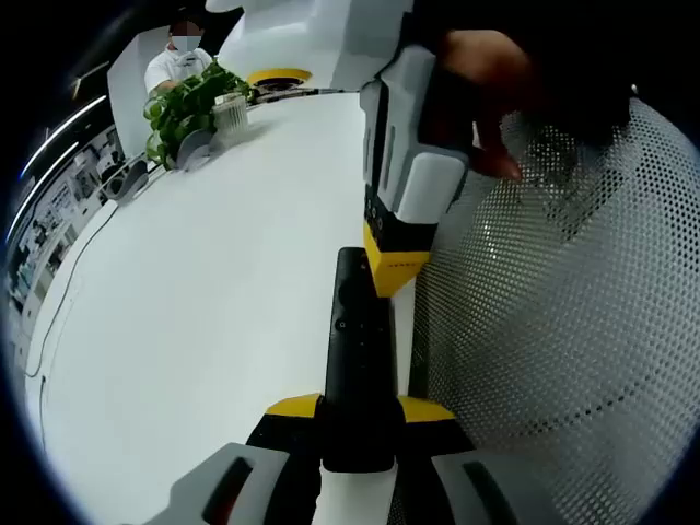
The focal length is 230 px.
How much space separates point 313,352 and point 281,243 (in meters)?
0.108

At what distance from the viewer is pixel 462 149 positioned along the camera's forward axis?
64mm

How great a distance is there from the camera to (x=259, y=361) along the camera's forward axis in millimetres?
131

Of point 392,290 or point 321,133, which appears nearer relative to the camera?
point 392,290

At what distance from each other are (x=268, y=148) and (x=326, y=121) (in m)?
0.206

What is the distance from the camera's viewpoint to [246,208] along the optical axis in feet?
0.780

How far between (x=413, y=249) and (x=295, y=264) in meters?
0.111

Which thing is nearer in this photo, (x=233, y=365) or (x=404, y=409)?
(x=404, y=409)

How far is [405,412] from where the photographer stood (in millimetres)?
83

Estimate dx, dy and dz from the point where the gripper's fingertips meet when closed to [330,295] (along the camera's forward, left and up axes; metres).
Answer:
(0.038, 0.019, 0.040)

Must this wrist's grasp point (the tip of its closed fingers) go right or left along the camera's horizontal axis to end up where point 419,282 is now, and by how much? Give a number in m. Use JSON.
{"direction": "right", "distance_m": 0.045}

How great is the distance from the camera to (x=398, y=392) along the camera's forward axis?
0.122 metres

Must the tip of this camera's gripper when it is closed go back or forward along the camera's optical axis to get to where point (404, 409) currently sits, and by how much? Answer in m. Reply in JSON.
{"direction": "back", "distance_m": 0.039}

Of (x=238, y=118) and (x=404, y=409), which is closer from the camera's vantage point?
(x=404, y=409)

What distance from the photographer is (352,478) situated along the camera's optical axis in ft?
0.296

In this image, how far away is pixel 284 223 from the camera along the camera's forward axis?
0.703 feet

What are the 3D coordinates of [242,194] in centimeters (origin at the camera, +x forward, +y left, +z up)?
(26.1, 15.8, 11.5)

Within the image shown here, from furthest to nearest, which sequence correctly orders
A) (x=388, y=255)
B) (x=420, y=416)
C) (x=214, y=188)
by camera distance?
(x=214, y=188), (x=388, y=255), (x=420, y=416)

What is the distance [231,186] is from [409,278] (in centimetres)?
30.1

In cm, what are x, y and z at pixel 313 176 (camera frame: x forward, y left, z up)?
(27.7, 6.3, 13.7)

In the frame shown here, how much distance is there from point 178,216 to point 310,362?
0.295 metres

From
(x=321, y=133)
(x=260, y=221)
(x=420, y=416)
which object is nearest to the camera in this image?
(x=420, y=416)

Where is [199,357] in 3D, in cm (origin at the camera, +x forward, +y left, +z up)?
(12.9, 11.6, -5.5)

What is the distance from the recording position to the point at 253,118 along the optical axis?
0.656 m

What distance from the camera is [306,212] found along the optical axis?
0.224 m

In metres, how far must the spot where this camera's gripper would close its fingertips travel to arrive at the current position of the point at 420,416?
0.052

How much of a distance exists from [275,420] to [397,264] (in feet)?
0.289
